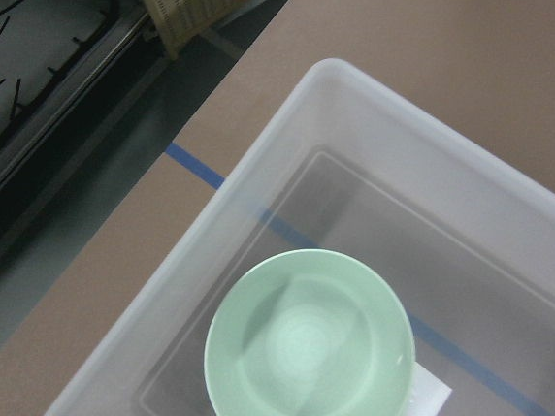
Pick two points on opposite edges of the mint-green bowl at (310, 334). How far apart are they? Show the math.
Real size ≈ 11.8 cm
Opposite edges: (209, 332), (411, 332)
Size in pixels = 411 - 209 = 202 px
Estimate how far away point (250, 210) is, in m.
0.295
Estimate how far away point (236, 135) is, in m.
0.336
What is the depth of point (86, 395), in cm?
21.5
